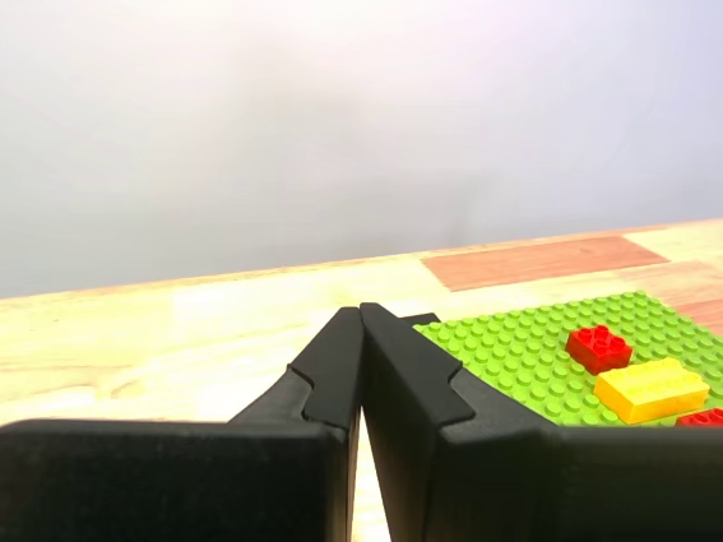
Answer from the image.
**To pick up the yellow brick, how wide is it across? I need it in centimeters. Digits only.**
3.9

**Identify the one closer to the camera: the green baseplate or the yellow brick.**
yellow brick

